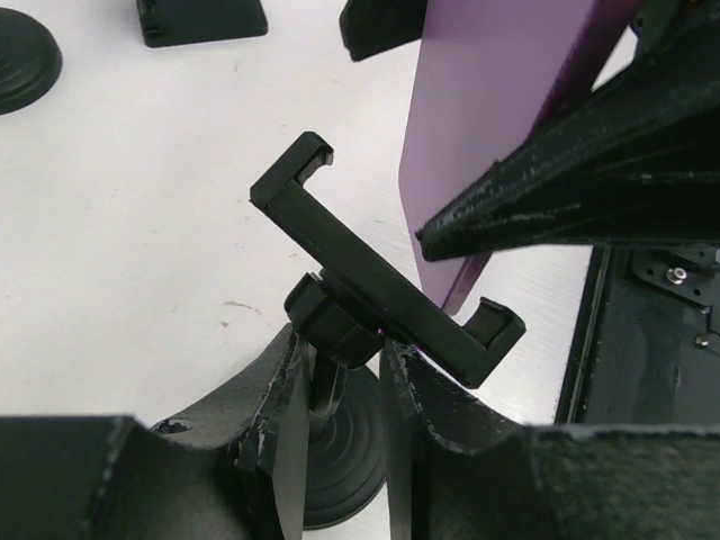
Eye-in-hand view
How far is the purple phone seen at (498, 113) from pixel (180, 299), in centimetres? roughly 27.1 cm
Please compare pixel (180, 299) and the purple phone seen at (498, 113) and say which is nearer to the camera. It's the purple phone seen at (498, 113).
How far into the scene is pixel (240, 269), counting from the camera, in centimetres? Its depth is about 33.9 cm.
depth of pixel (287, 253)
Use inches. It's 13.7 in away.
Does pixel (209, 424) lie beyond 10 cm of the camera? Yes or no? no
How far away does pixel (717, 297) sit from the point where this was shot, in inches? Maybe 14.8 in.
